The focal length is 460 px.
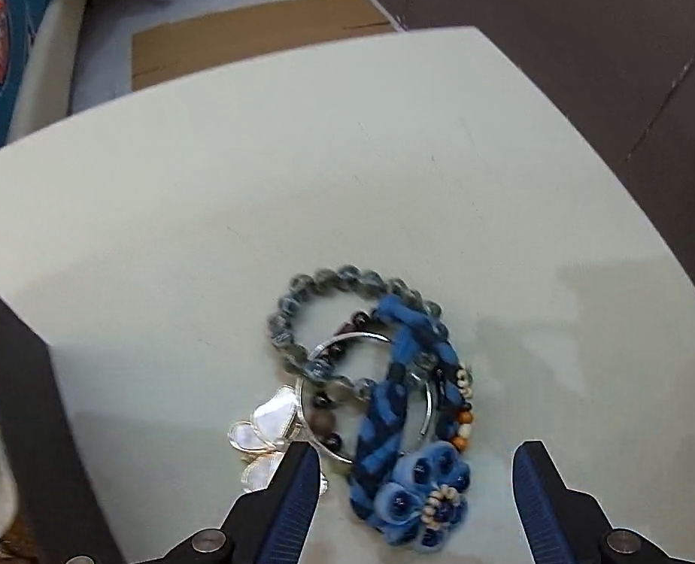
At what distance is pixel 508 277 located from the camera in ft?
0.659

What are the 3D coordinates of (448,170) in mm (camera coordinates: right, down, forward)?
(51, -59, 232)

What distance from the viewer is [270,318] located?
18.0cm

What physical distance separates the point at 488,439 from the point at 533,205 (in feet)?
0.410

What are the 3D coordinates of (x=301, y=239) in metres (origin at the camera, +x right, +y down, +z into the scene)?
(-0.020, -0.019, 0.205)

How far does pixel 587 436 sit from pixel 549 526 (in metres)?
0.107

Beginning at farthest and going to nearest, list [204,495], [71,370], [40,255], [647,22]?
[647,22] > [40,255] > [71,370] > [204,495]

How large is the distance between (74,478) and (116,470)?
19mm

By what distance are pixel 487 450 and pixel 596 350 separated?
0.072 meters

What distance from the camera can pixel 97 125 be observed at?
0.792 feet

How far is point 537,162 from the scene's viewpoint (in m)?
0.240

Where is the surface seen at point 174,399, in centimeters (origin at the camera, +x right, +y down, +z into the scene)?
(-6.8, 4.3, 16.6)

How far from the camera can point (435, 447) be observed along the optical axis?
0.143 m

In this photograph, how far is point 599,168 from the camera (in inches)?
9.51

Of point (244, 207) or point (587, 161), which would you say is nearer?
point (244, 207)

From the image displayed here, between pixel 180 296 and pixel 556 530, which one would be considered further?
pixel 180 296

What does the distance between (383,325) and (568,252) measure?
0.102m

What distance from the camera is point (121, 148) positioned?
23.1cm

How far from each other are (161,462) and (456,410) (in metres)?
0.112

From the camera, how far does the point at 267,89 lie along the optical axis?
0.259 meters

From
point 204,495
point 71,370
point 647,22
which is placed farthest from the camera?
point 647,22

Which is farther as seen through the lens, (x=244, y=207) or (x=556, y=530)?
(x=244, y=207)

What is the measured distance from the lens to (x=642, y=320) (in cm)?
19.2
